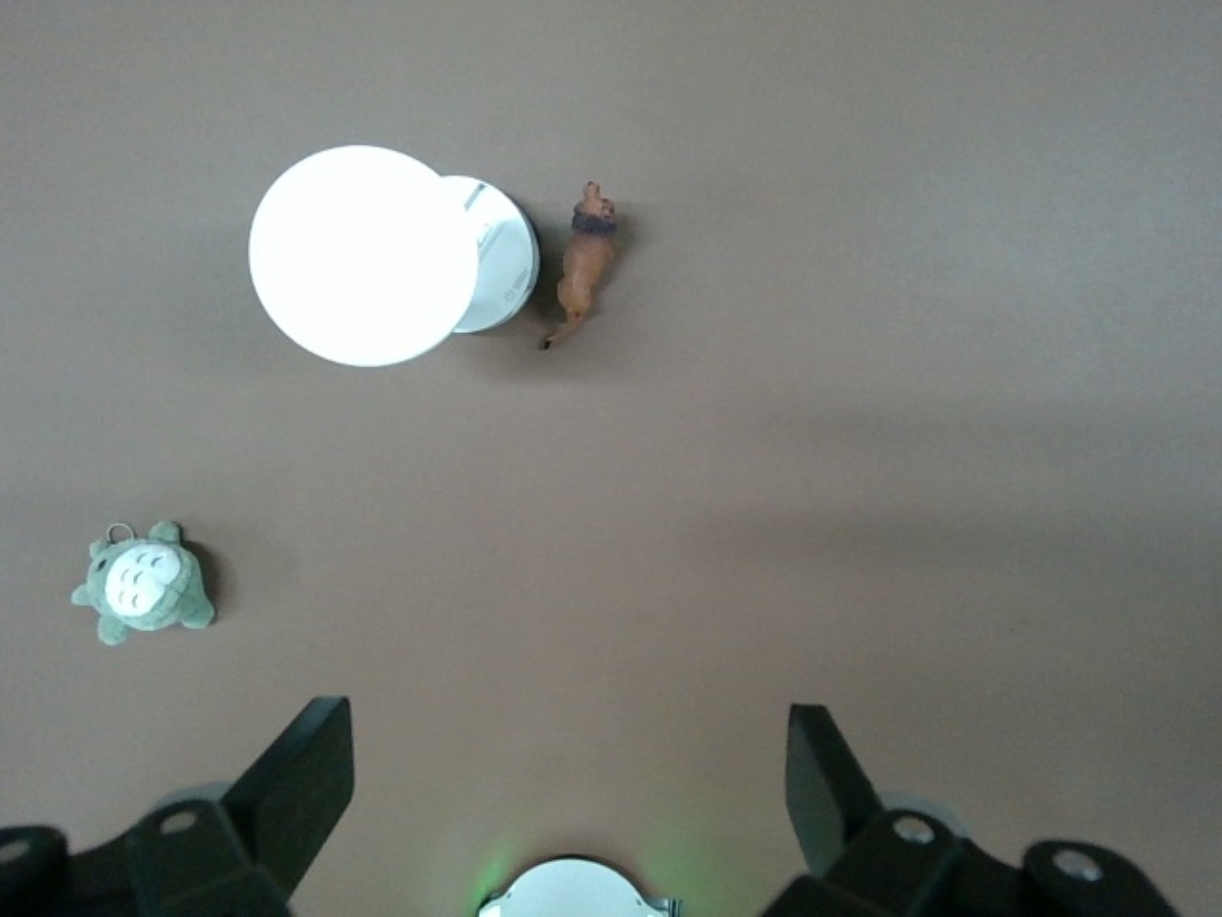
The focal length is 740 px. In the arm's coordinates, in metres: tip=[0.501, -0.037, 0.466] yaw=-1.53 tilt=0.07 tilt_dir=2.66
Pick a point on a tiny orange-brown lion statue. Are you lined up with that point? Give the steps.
Tiny orange-brown lion statue: pixel (587, 256)
Where the gripper would land: (625, 455)
Error right in the image ~ -0.025 m
Error up in the image ~ 0.157 m
Image right, in the arm's axes = (cos(yaw), sin(yaw)) = (cos(-1.53), sin(-1.53)) = (0.041, -0.999)
Image up, in the arm's axes = (-sin(yaw), cos(yaw)) = (0.999, 0.041)
Move = error right * image right + error up * image up = -0.025 * (0.041, -0.999) + 0.157 * (0.999, 0.041) = (0.156, 0.031) m
Target = tip + move = (0.501, -0.037) + (0.156, 0.031) = (0.657, -0.006) m
Length of the move = sqrt(0.156**2 + 0.031**2) = 0.159 m
Lined up (within 0.02 m)? 0.159 >= 0.02, so no
